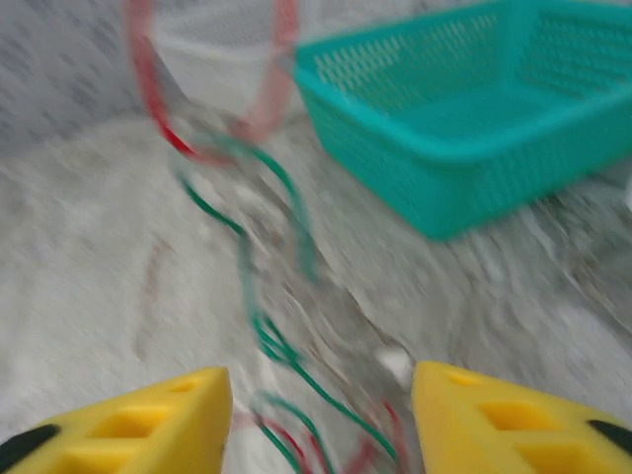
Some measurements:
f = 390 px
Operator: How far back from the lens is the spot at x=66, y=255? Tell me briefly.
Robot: I'd estimate 33.4 cm.
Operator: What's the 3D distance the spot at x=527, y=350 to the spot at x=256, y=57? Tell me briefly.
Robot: Approximately 34.5 cm.
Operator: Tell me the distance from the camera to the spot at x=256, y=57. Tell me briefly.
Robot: It's about 38.2 cm away.
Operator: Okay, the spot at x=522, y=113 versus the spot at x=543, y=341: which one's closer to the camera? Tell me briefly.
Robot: The spot at x=543, y=341 is the nearer one.
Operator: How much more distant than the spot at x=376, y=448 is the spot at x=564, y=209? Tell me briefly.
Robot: Approximately 12.6 cm.
